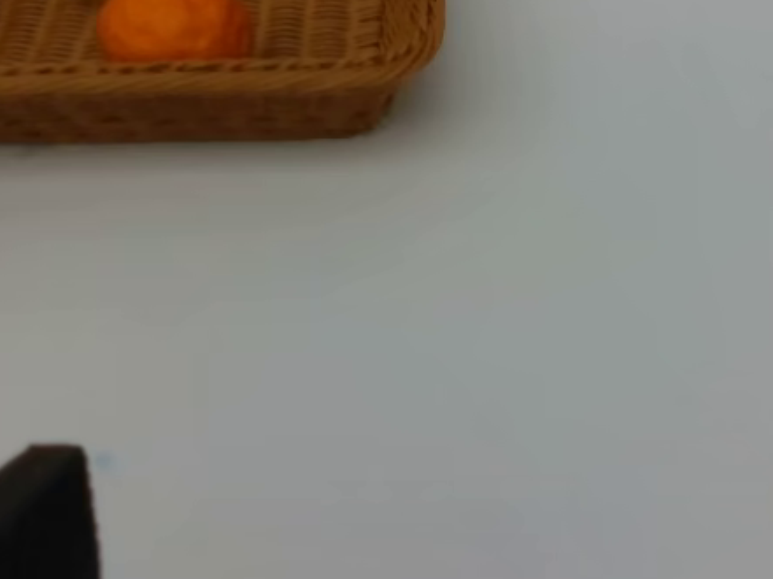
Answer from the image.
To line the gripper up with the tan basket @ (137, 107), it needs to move 14.3 centimetres to the left.
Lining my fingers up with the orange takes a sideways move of 12.1 centimetres to the left.
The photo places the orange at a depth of 49.0 centimetres.
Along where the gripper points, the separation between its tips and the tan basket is 39.2 centimetres.
